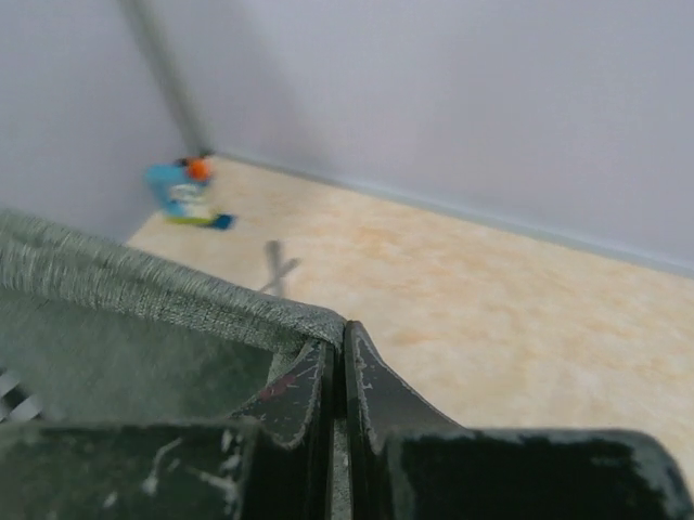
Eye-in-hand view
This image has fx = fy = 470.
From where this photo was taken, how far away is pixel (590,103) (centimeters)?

59.4 cm, roughly.

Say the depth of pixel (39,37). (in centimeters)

I'd estimate 71.4 cm.

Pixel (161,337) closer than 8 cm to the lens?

No.

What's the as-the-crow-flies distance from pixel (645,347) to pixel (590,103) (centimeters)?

Estimated: 33.1 cm.

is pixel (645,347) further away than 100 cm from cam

No.

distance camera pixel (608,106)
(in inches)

23.1 in or so.

